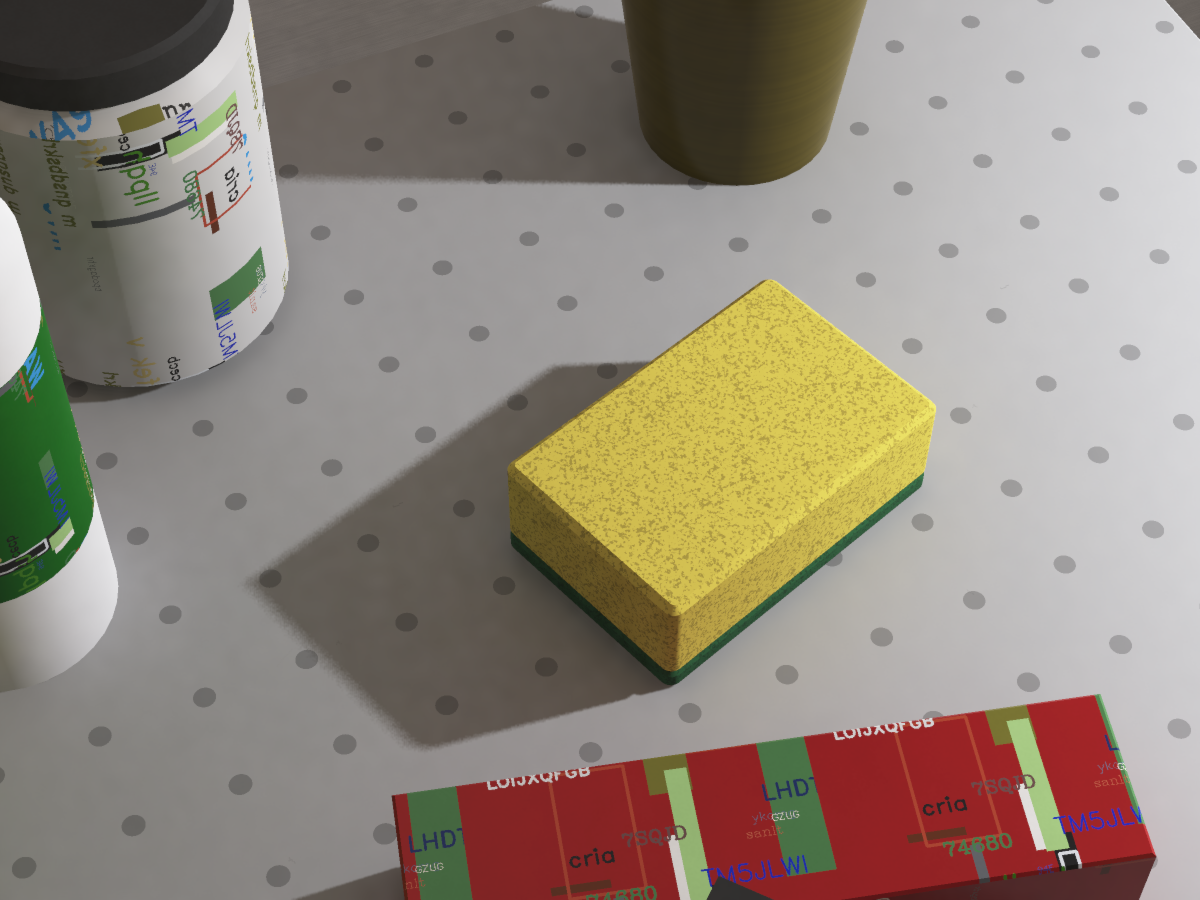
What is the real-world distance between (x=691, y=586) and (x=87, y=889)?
171 millimetres

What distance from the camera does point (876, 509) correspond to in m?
0.657

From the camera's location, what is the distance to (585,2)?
795 millimetres

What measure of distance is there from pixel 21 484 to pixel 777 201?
27.2 centimetres

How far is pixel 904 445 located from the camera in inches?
25.31

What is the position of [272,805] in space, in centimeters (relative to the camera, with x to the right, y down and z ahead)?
(-8.5, 9.2, 61.0)

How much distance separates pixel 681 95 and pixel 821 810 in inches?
9.64

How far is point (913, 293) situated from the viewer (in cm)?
71.7

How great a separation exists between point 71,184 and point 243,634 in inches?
5.07

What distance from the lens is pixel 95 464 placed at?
0.676 meters

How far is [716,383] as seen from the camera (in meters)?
0.648

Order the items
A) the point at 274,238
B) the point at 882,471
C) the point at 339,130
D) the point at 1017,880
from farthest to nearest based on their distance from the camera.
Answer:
the point at 339,130, the point at 274,238, the point at 882,471, the point at 1017,880

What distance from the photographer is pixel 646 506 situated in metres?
0.623

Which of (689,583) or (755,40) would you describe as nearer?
(689,583)

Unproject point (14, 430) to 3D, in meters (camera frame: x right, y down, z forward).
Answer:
(-0.139, -0.005, 0.559)

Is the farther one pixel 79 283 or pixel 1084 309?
pixel 1084 309

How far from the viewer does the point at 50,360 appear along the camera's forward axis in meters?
0.568
